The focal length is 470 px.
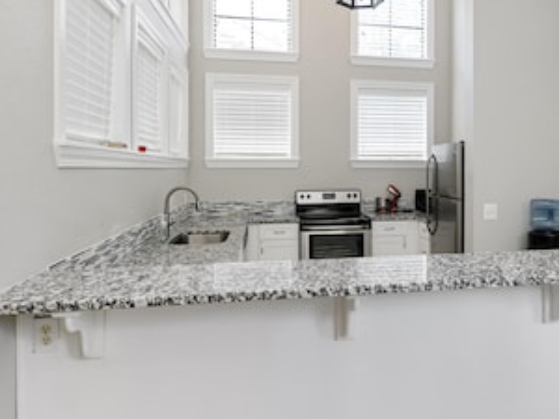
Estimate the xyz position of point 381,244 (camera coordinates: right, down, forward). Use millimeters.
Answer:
(1048, 338, 4680)

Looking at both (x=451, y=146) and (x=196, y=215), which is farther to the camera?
(x=196, y=215)

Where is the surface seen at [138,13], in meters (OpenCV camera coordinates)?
(-0.81, -1.19, 2.93)

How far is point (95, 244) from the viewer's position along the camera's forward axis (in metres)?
2.38

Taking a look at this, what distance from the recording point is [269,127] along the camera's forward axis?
16.8 feet

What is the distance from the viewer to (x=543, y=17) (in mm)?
3005

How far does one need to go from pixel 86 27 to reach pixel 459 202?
8.41 ft

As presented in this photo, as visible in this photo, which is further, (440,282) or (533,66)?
(533,66)

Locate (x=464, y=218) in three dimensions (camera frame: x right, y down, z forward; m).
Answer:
(1.36, 0.06, 3.27)

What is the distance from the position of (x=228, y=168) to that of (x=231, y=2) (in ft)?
5.73

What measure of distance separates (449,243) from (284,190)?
206 cm

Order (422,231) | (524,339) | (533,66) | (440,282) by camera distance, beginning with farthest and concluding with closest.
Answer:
(422,231) → (533,66) → (524,339) → (440,282)

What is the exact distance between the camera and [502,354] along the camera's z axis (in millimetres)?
1690

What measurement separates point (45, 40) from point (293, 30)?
3.61 metres

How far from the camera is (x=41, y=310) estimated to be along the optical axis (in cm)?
141

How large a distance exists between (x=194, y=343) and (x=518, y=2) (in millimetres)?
3034

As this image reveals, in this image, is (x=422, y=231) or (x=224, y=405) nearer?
(x=224, y=405)

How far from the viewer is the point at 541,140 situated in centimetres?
312

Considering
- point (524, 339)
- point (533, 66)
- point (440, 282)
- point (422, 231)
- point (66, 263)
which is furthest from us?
point (422, 231)

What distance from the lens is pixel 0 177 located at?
150 cm

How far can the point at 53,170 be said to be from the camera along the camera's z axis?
1840mm

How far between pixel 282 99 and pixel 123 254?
2.88 m

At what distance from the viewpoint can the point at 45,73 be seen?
174 cm
